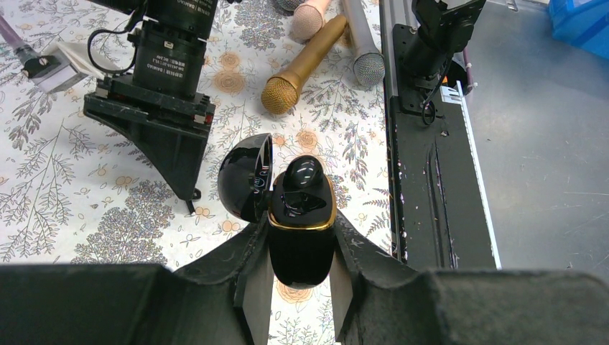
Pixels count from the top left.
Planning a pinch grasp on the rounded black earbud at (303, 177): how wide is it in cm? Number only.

1.4

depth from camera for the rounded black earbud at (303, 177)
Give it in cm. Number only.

11.4

